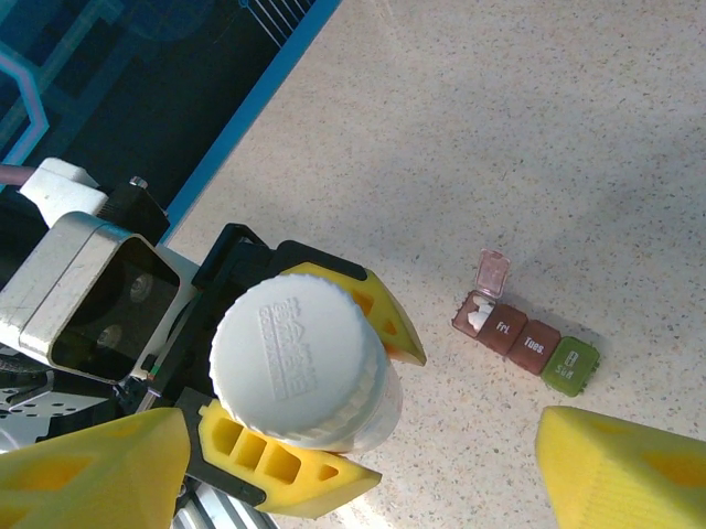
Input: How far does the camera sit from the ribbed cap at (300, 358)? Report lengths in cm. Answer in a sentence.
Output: The camera is separated from the ribbed cap at (300, 358) by 10.3 centimetres.
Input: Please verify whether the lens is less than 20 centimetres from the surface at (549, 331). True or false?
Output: False
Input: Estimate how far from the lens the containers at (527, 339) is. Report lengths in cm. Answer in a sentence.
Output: The containers at (527, 339) is at a depth of 34.5 centimetres.
